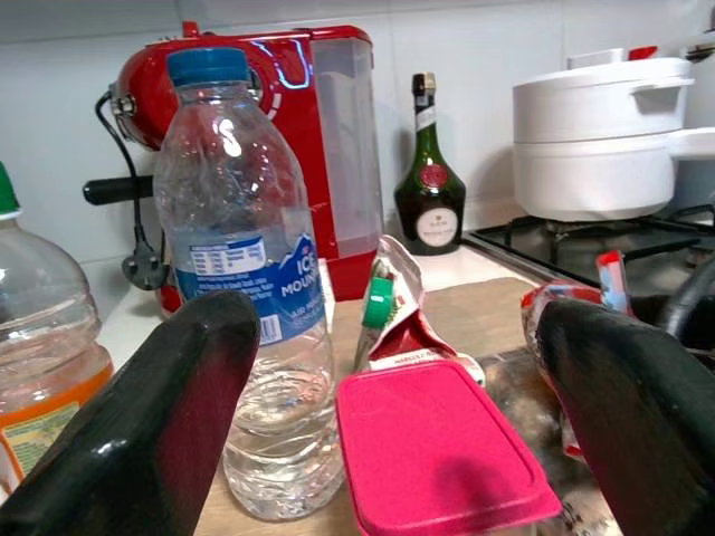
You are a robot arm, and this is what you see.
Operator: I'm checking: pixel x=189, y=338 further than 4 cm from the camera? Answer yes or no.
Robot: Yes.
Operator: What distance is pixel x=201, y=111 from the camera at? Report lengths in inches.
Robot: Close to 6.5 in.
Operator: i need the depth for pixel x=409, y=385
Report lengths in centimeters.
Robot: Looks like 20.3 cm.
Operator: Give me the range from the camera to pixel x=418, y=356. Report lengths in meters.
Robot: 0.226 m.
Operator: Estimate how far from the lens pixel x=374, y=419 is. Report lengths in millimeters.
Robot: 183 mm from the camera.
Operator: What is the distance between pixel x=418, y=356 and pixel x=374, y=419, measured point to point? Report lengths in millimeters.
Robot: Around 52 mm, point to point.
